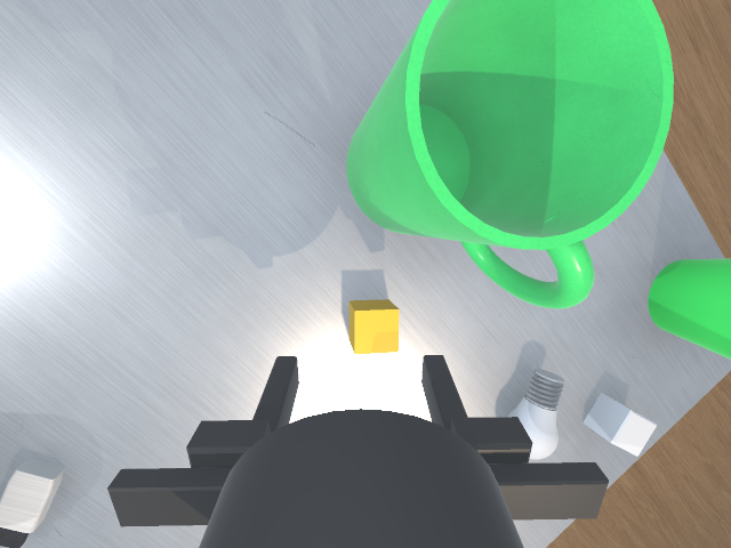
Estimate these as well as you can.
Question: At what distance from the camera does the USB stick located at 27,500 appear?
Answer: 16.3 cm

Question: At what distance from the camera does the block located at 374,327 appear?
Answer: 16.7 cm

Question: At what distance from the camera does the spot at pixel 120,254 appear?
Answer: 16.3 cm

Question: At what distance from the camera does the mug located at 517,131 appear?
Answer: 13.9 cm

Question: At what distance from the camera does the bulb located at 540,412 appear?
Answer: 19.0 cm

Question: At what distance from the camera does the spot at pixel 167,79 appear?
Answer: 15.6 cm

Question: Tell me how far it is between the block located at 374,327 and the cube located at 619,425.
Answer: 15.9 cm

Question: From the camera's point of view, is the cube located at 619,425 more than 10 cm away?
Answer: yes

